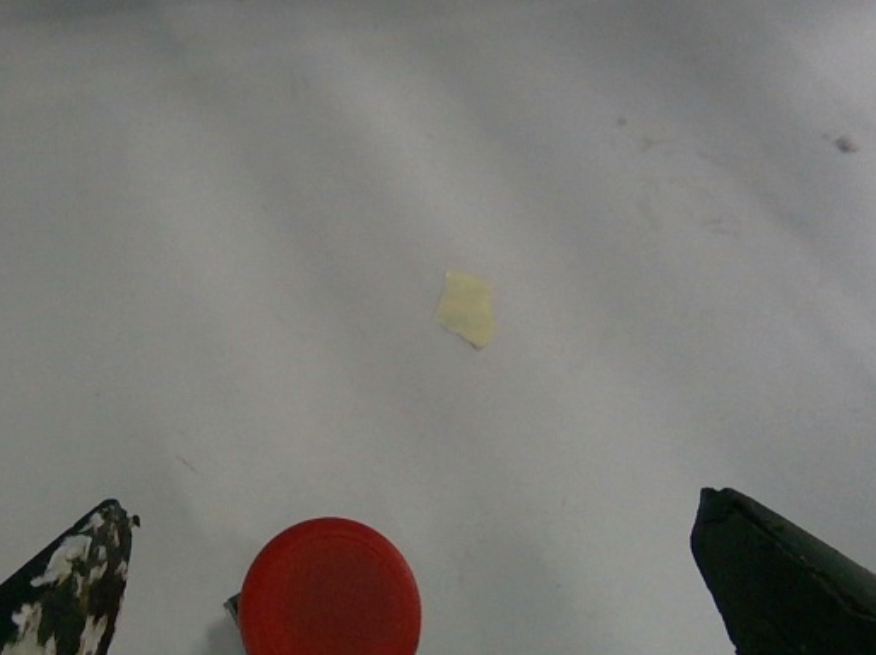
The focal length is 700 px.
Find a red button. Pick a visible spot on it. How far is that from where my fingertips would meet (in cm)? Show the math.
Where the fingertips would meet: at (422, 522), depth ≈ 10.0 cm
Red button: at (332, 601), depth ≈ 13.9 cm
Ahead = object depth - fingertip depth = 13.9 - 10.0 = 3.9 cm
Right of the fingertips ≈ -1.5 cm
Down from the fingertips ≈ 2.5 cm
Distance = √(ahead² + right² + down²) = √(3.9² + (-1.5)² + 2.5²) = 4.9 cm
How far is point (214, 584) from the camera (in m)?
0.20
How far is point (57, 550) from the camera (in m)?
0.09
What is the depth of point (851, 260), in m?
0.35
